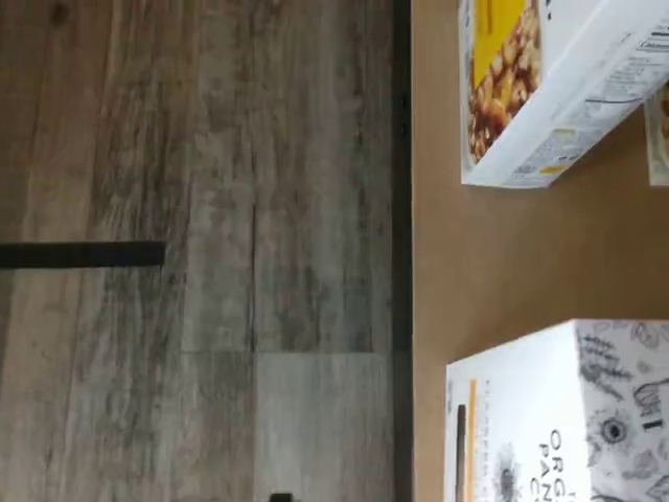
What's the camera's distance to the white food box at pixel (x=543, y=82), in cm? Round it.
29cm
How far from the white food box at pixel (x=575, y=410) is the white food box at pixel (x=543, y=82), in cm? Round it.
15cm
